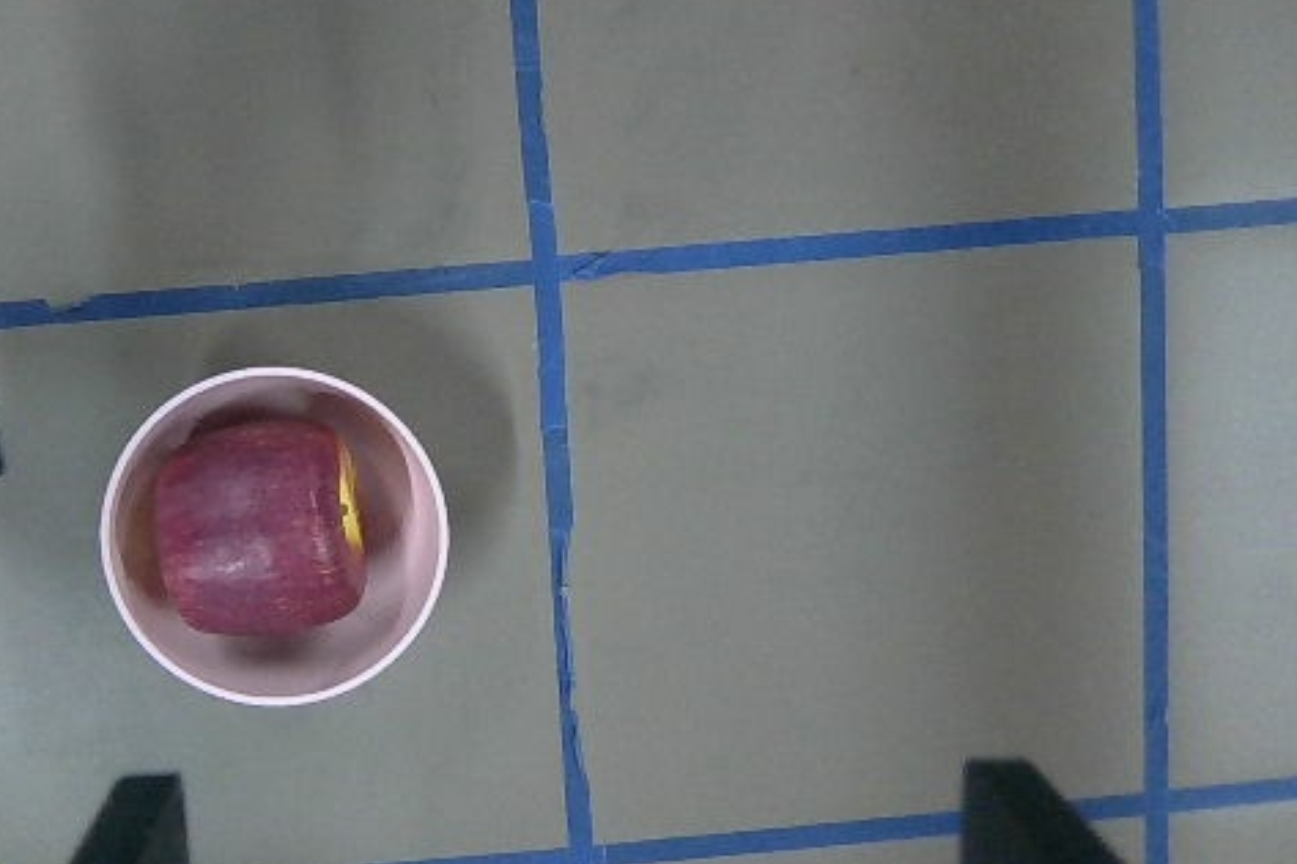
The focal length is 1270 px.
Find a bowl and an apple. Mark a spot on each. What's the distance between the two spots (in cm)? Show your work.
Bowl: at (415, 596), depth: about 46.3 cm
Apple: at (250, 530), depth: about 42.2 cm
Difference across the image: about 6.1 cm
Depth difference = 46.3 - 42.2 = 4.1 cm
Total distance = sqrt(difference across the image^2 + depth difference^2) = sqrt(6.1^2 + 4.1^2) = 7.3 cm
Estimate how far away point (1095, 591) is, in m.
0.506
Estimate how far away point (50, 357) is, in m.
0.485
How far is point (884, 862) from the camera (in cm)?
51.6
